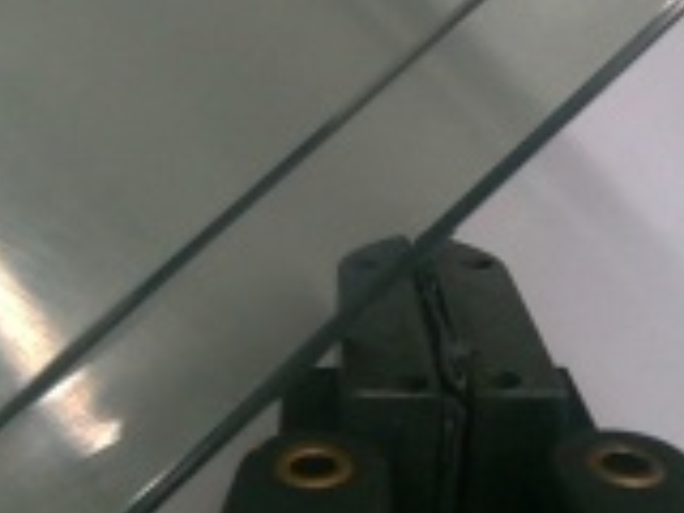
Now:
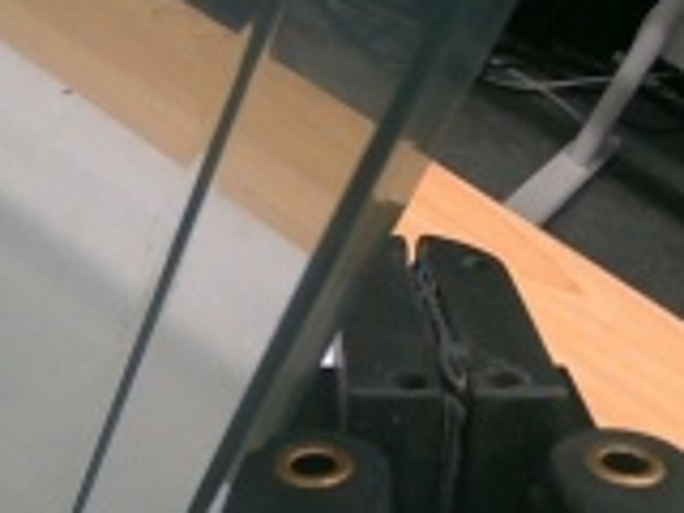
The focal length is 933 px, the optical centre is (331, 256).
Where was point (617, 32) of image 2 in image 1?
out of view
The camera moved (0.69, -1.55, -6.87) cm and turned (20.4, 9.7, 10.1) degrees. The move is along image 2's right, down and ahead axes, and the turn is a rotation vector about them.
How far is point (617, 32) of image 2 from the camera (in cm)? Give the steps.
In image 1: out of view, so can't triangulate
Depth by eye ≈ 176.9 cm
